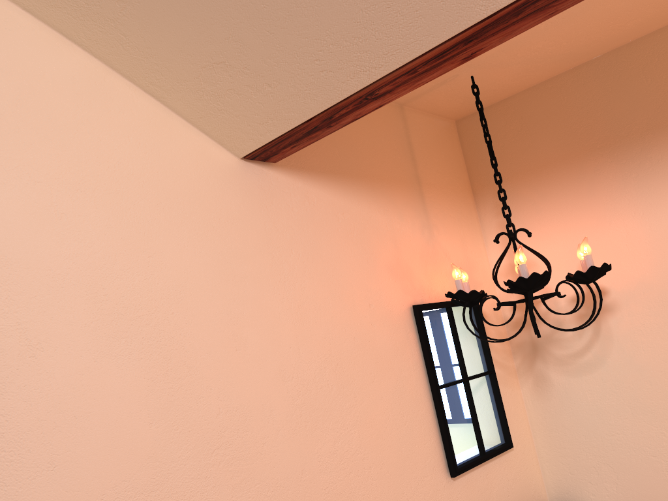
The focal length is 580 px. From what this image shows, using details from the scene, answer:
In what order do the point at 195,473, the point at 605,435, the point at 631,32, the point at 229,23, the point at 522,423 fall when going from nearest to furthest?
the point at 229,23, the point at 195,473, the point at 631,32, the point at 605,435, the point at 522,423

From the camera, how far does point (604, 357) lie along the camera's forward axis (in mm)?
2341

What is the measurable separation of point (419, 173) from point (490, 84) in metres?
0.48

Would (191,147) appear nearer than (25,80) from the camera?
No

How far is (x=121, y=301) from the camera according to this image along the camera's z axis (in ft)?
4.57

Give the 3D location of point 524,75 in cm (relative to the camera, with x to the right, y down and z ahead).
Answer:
(79, -83, 241)

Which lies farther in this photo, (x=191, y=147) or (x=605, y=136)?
(x=605, y=136)

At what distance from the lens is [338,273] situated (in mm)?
1949

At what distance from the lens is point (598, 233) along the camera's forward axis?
2.34 meters

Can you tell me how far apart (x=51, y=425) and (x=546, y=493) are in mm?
2138

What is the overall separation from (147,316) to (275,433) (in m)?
0.50

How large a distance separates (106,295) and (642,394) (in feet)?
6.55

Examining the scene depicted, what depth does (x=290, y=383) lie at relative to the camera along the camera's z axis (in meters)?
1.70

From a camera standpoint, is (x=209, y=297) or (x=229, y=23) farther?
(x=209, y=297)

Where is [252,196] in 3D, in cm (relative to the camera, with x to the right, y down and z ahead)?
(-25, -24, 177)

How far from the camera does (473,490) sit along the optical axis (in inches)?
86.7

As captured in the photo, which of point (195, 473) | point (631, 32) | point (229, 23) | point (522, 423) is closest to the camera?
point (229, 23)

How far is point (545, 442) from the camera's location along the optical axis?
255 centimetres

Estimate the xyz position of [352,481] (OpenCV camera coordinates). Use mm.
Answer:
(58, 642, 1789)

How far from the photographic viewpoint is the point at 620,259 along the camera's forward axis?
7.48 ft

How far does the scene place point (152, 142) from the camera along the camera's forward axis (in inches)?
62.0

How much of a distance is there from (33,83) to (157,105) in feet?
1.07

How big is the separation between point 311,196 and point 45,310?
95 centimetres
